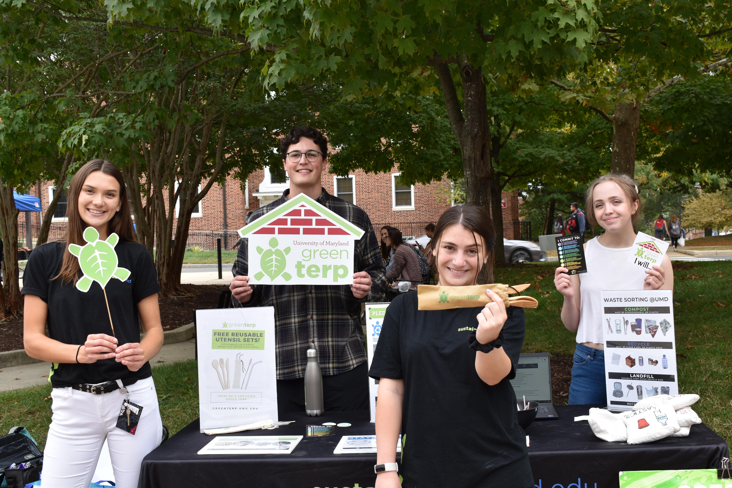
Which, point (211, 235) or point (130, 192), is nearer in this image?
point (130, 192)

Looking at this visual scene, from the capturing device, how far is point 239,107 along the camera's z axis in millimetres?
9328

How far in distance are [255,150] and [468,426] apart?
1208 cm

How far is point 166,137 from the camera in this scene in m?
10.5

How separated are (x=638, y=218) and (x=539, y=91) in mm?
10293

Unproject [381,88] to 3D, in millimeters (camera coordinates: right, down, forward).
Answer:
(158, -1543, 5516)

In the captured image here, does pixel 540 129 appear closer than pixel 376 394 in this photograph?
No

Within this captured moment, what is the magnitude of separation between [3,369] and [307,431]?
21.0 ft

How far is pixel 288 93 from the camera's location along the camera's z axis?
392 inches

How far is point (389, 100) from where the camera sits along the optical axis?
7.75m

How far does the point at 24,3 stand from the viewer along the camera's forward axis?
5.66 m

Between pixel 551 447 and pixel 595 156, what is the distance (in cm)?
1310

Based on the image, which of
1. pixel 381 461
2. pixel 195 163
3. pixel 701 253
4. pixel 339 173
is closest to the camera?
pixel 381 461

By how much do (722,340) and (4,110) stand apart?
8.33 metres

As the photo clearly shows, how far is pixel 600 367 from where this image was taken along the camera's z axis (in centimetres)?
284

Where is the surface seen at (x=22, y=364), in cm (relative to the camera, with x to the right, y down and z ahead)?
(-455, 159, 738)

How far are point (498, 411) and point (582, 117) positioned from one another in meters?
14.4

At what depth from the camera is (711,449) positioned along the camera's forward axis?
7.61 ft

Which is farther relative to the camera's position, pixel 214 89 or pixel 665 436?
pixel 214 89

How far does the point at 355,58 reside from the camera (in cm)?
453

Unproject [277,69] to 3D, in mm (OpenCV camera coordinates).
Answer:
(-716, -1420, 4523)

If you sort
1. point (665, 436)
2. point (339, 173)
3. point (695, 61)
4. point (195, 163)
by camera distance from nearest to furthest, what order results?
point (665, 436) < point (695, 61) < point (195, 163) < point (339, 173)

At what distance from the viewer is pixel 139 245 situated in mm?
2404
